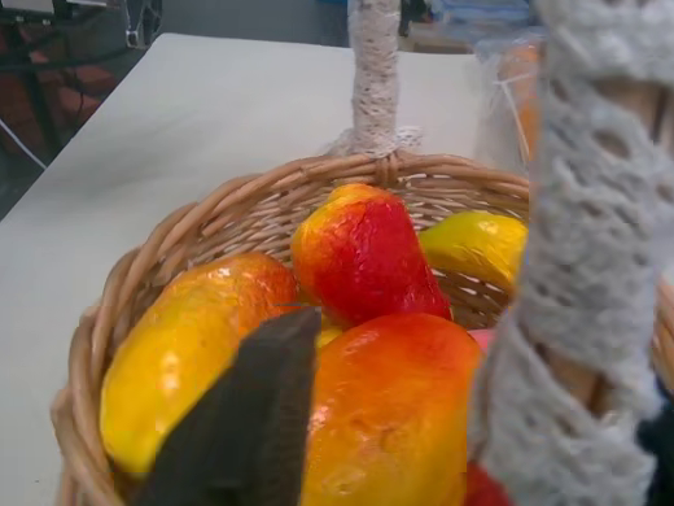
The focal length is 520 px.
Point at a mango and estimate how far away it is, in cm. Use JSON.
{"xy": [184, 340], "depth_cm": 15.2}
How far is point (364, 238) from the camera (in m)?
0.186
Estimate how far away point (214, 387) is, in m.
0.071
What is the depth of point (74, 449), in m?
0.132
